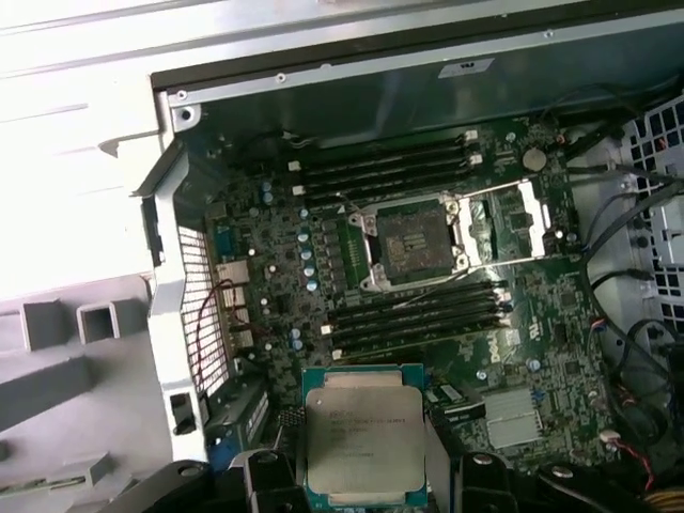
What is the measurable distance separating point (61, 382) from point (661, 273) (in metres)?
0.51

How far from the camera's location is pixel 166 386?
0.20m

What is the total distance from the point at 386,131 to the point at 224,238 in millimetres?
160

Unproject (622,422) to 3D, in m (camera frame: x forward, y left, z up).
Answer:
(0.356, -0.240, -0.138)

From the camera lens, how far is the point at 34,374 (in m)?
0.30

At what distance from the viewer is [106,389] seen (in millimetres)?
365

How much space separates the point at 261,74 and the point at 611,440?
390mm

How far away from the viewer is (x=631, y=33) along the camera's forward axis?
0.731 feet

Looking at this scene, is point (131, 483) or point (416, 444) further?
point (131, 483)

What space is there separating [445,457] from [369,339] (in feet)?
0.77

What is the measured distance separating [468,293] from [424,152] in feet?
0.41

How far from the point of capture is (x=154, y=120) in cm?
20.8

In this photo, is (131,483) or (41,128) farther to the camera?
(41,128)

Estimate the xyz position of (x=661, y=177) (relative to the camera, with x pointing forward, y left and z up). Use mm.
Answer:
(340, -260, 67)

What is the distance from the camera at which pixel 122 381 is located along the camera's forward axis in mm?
365

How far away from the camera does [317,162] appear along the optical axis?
0.36 meters

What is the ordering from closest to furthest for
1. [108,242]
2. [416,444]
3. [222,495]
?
1. [222,495]
2. [416,444]
3. [108,242]

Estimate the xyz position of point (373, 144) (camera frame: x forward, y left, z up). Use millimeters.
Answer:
(359, -29, 98)

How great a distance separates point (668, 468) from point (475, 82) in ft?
1.14

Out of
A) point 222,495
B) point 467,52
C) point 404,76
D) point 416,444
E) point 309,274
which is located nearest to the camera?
point 222,495

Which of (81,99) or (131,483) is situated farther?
(81,99)

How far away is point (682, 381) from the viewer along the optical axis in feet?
1.00

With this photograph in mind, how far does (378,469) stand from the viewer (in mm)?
153
